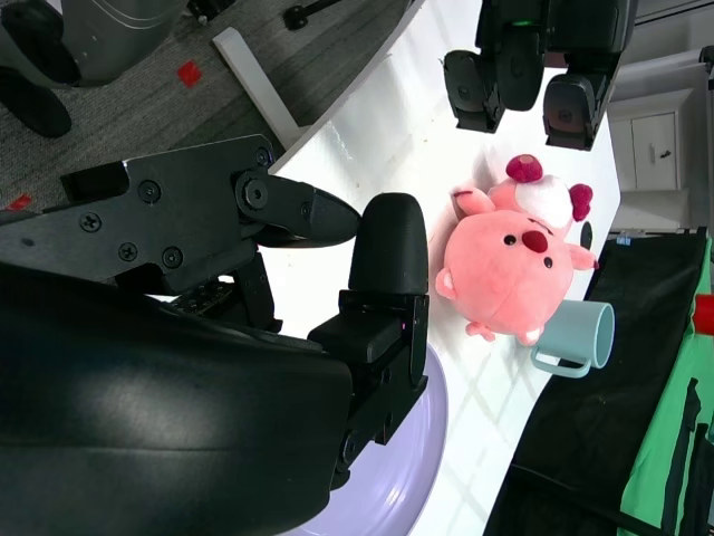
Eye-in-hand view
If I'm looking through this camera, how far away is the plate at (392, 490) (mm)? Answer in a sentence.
The depth is 409 millimetres.
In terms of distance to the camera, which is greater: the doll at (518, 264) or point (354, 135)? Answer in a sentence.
The more distant is the doll at (518, 264).
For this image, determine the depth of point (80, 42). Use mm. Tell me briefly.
Close to 424 millimetres.
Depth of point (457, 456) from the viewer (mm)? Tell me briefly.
About 503 millimetres.
